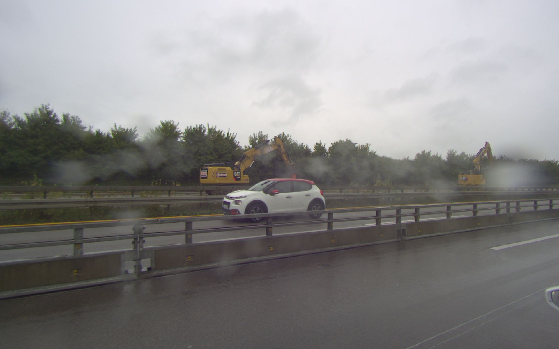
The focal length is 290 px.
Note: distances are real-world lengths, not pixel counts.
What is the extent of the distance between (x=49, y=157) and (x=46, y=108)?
549 centimetres

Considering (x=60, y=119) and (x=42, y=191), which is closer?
(x=42, y=191)

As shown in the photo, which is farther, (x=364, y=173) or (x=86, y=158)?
(x=364, y=173)

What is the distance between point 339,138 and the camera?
51262 millimetres

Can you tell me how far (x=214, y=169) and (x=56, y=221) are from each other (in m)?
15.7

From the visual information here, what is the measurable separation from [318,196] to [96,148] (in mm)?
29919

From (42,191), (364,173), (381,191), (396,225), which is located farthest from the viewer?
(364,173)

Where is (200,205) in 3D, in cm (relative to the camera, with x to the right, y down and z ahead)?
(-359, 122, 1273)

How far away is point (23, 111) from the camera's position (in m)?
29.0

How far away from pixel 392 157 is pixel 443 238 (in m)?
52.1

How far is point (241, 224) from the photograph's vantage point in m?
9.13

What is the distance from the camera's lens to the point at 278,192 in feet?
33.7

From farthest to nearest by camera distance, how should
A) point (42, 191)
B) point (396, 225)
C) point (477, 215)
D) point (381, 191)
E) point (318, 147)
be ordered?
point (318, 147), point (381, 191), point (42, 191), point (477, 215), point (396, 225)

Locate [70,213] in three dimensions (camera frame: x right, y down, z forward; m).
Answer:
(-7.44, 1.26, 10.08)

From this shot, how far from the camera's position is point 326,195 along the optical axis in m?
11.3

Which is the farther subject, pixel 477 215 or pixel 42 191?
pixel 42 191

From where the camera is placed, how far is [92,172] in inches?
1191

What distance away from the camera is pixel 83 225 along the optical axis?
846 centimetres

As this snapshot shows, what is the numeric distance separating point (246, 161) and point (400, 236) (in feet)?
71.1

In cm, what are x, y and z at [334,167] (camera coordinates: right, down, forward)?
(894, -151, 4845)

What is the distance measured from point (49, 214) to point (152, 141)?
1102 inches

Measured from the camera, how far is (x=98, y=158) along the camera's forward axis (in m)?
31.2

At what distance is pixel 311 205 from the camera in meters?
10.9
